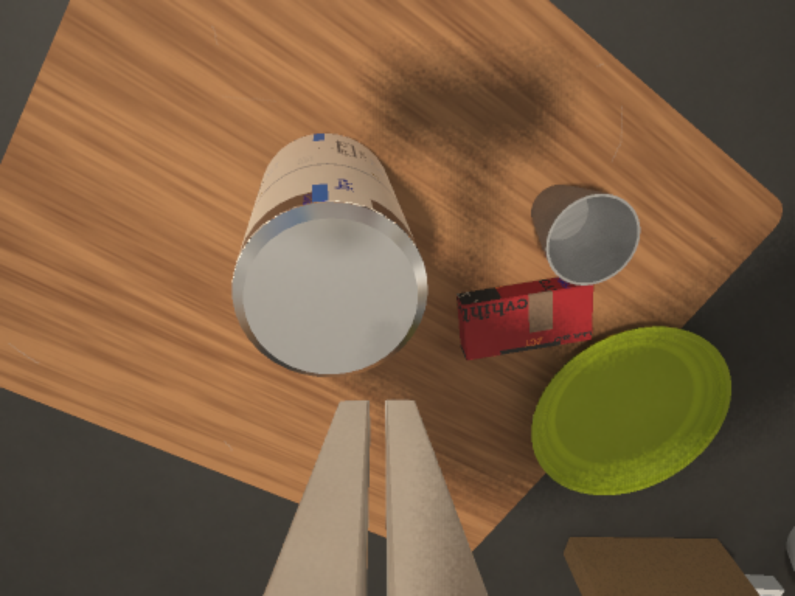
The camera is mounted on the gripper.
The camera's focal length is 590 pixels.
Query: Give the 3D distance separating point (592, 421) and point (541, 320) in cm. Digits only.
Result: 10.0
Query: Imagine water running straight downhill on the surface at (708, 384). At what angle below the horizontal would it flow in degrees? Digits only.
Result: 26
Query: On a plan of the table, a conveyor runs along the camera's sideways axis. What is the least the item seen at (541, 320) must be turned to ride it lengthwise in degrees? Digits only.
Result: 7
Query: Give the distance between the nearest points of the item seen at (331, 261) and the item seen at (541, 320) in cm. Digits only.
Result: 6.0
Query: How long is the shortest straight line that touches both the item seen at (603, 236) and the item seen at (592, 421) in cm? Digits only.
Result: 6.7
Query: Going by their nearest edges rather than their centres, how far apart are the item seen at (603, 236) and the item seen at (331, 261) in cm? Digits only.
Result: 6.9
